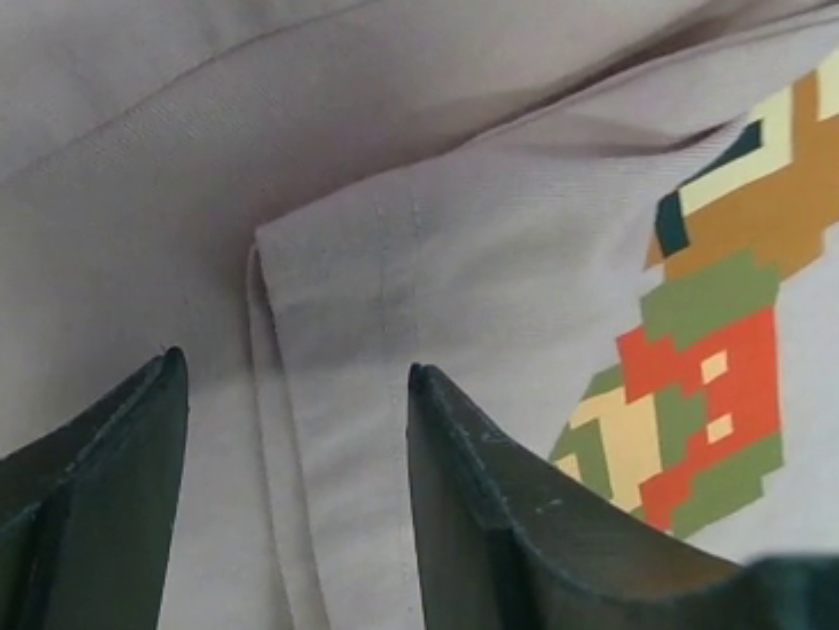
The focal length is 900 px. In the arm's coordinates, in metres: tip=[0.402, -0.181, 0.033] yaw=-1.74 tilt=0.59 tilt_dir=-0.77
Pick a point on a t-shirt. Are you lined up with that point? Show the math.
T-shirt: pixel (46, 51)
Spot straight below the gripper: (277, 352)
Error right in the picture ≈ -0.034 m
Error up in the picture ≈ 0.054 m
Picture right, in the arm's axes = (cos(yaw), sin(yaw)) = (cos(-1.74), sin(-1.74)) = (-0.168, -0.986)
Picture up, in the arm's axes = (-sin(yaw), cos(yaw)) = (0.986, -0.168)
Move = error right * picture right + error up * picture up = -0.034 * (-0.168, -0.986) + 0.054 * (0.986, -0.168) = (0.059, 0.024) m
Goal = tip + move = (0.402, -0.181) + (0.059, 0.024) = (0.461, -0.157) m
Length of the move = sqrt(0.059^2 + 0.024^2) = 0.064 m
Lined up (within 0.02 m)? 0.064 >= 0.02, so no
